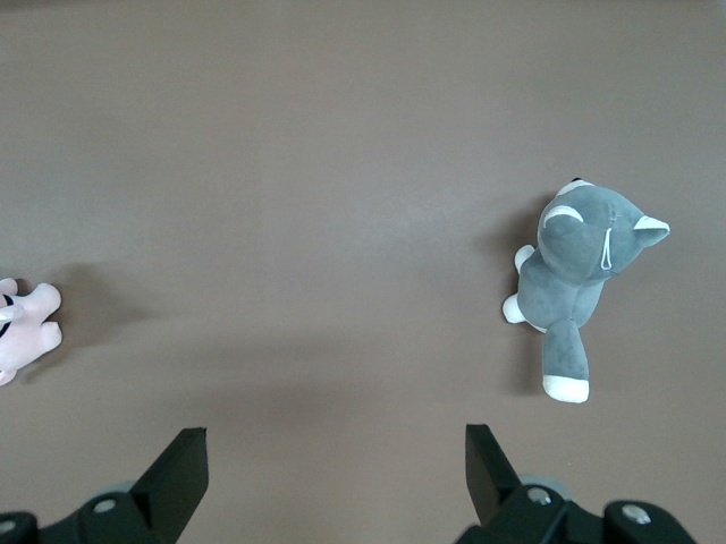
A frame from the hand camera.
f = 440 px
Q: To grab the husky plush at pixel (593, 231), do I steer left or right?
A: Right
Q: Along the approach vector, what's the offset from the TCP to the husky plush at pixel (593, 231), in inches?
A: 12.9 inches
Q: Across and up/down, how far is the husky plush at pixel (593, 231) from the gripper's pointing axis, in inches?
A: 10.5 inches to the right, 2.7 inches up
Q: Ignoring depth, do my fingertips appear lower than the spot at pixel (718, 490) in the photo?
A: No
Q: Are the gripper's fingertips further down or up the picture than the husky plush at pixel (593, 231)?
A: Down
